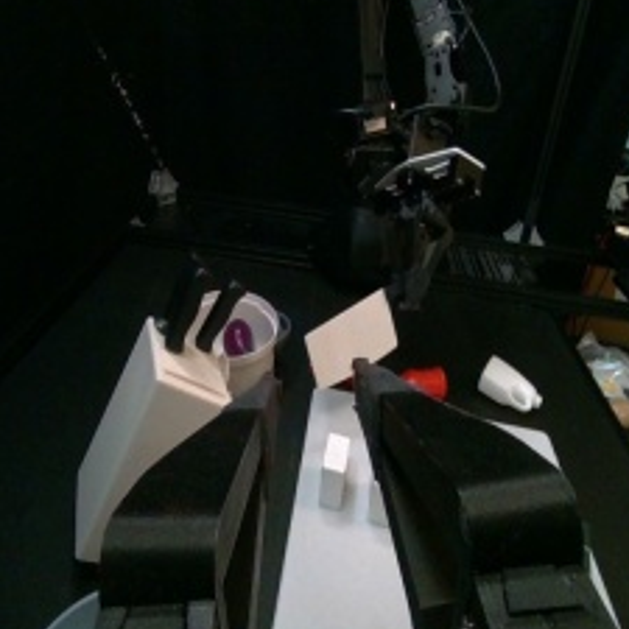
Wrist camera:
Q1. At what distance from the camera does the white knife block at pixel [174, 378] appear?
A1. 0.321 m

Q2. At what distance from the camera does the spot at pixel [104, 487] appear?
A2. 0.324 m

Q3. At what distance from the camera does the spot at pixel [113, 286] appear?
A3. 0.677 m

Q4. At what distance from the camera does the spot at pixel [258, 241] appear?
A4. 0.849 m

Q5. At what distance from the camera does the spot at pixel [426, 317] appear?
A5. 0.698 m

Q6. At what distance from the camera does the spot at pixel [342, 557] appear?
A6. 0.390 m

